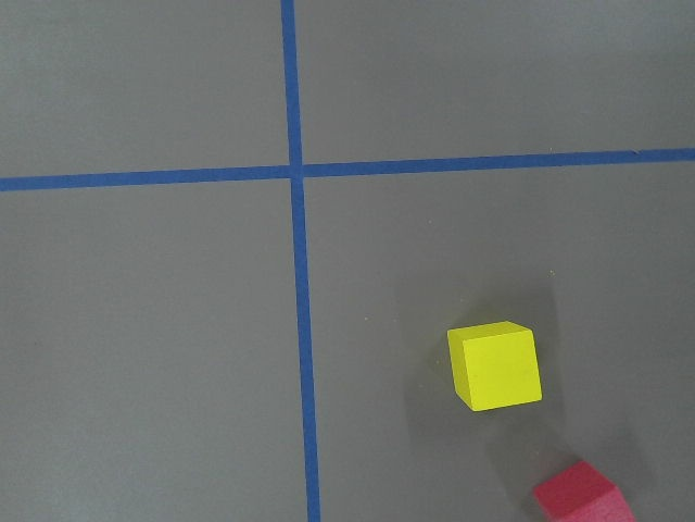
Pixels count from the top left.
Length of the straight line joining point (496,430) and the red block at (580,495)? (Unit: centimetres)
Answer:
Straight line: 7.1 centimetres.
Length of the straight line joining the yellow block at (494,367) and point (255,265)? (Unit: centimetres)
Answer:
Straight line: 19.1 centimetres.
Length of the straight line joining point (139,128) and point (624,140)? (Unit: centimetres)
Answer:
Straight line: 38.0 centimetres.
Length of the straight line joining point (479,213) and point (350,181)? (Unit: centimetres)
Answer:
Straight line: 10.5 centimetres.
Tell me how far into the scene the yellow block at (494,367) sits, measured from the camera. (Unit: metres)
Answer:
It's roughly 0.346 metres from the lens.
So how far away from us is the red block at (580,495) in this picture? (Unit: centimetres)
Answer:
Maybe 36.1 centimetres.
